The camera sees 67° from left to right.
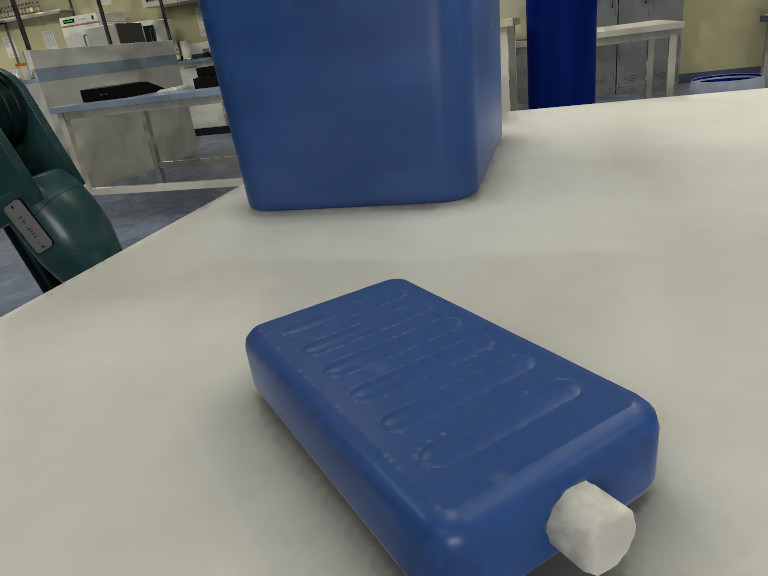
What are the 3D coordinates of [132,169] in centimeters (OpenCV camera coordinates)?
(-222.7, -104.9, 518.1)

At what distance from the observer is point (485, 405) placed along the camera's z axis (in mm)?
192

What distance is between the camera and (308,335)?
0.836ft

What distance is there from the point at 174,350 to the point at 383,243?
18.8cm

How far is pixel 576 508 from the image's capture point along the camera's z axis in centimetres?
15.8

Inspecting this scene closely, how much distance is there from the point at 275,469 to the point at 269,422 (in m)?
0.033

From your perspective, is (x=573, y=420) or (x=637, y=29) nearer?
(x=573, y=420)

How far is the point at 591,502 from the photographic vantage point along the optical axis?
158 mm

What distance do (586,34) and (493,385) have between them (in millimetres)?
3032

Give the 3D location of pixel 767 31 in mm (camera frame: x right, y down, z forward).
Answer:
(2141, -1432, 3266)

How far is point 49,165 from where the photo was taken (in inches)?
34.46

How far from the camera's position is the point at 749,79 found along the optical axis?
2.576 metres

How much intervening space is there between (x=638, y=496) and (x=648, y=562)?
0.072ft

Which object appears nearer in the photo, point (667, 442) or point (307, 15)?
point (667, 442)

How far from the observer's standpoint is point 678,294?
0.321 metres

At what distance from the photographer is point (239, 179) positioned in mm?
3471

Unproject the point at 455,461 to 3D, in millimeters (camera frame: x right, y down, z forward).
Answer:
(21, 50, 169)

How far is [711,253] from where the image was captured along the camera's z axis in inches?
14.40

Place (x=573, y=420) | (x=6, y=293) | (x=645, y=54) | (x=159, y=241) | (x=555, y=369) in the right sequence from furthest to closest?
1. (x=645, y=54)
2. (x=6, y=293)
3. (x=159, y=241)
4. (x=555, y=369)
5. (x=573, y=420)

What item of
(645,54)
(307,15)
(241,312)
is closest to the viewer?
(241,312)

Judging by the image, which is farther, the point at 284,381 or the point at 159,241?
the point at 159,241

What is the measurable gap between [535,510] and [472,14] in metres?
0.454

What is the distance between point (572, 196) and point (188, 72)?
746.4 centimetres
